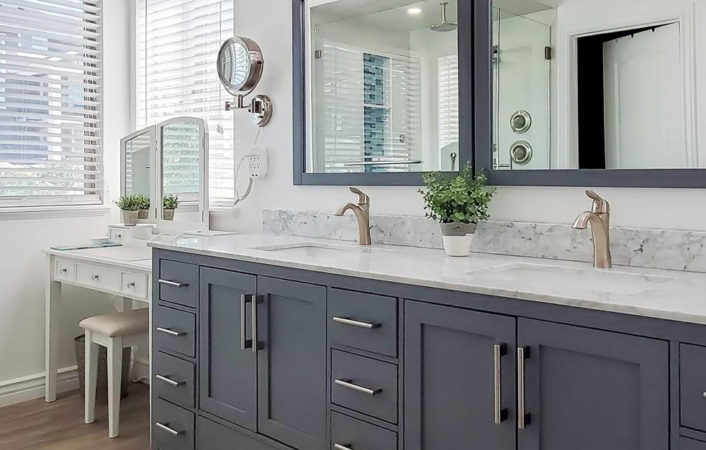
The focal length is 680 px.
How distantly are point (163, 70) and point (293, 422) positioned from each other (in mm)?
2235

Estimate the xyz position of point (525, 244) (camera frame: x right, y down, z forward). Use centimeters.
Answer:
(52, 6, 213)

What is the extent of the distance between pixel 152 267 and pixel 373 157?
948 mm

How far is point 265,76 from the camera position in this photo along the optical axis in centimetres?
296

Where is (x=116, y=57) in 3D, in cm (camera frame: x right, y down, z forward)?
(-134, -95, 371)

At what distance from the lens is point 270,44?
2.94m

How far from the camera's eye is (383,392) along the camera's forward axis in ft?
5.95

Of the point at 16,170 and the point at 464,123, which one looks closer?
the point at 464,123

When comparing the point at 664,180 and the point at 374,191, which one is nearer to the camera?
the point at 664,180

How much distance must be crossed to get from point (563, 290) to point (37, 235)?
2812mm

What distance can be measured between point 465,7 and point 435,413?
1306mm

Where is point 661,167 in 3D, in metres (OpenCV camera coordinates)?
(0.82, -0.16, 1.89)

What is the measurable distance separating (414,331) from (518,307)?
0.98ft

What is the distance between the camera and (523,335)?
5.06ft

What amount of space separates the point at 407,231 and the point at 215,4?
1.63m

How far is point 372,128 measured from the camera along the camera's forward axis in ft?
8.40

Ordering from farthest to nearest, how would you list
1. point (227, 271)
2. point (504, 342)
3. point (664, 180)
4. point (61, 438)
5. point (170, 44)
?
point (170, 44) > point (61, 438) > point (227, 271) > point (664, 180) > point (504, 342)

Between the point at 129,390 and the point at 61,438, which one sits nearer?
the point at 61,438

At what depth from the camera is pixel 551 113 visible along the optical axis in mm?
2078

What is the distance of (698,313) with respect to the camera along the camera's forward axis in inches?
51.2

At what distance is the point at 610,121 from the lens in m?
1.96

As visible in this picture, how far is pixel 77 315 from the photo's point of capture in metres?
3.60

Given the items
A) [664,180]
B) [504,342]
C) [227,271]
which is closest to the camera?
[504,342]
